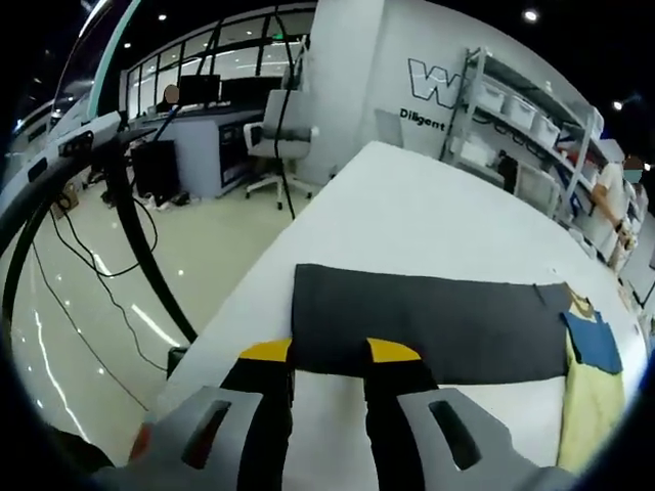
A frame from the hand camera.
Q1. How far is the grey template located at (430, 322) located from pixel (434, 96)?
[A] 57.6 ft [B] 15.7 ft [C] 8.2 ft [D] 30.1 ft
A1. C

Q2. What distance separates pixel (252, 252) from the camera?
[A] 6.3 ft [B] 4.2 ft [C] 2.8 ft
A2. B

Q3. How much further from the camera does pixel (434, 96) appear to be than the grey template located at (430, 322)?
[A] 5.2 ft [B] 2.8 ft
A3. A

